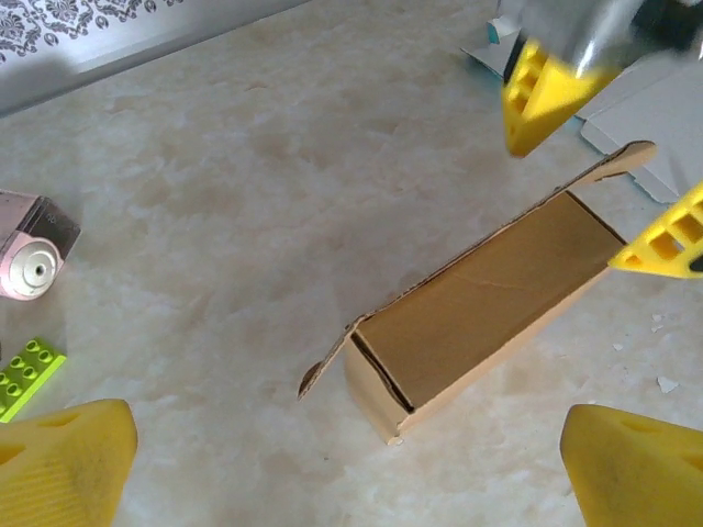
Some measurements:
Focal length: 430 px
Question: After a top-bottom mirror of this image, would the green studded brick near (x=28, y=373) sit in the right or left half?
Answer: Left

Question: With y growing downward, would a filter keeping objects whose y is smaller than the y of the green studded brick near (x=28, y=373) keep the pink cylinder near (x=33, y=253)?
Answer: Yes

